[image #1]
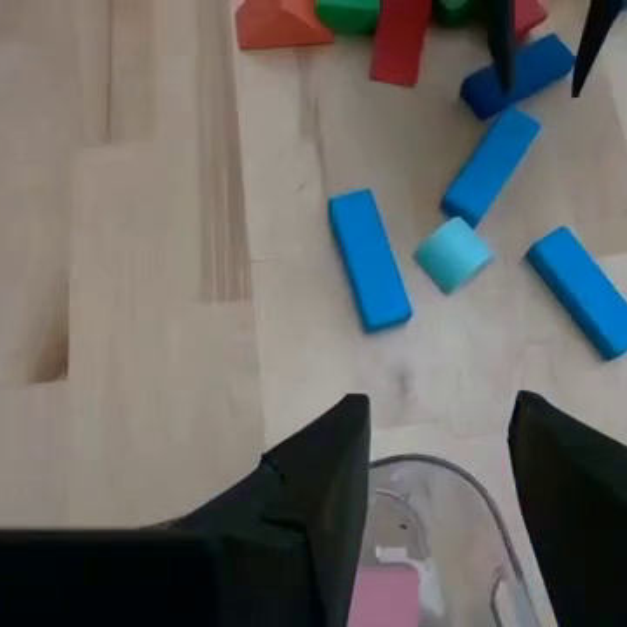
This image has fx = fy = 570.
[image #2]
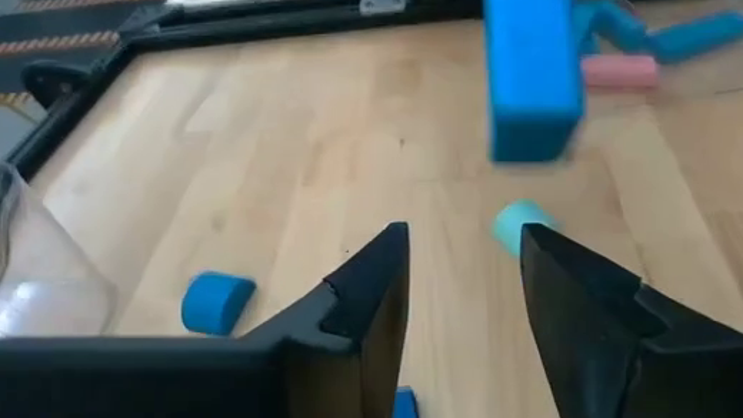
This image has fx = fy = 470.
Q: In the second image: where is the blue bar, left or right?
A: right
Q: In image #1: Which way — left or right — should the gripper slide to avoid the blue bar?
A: left
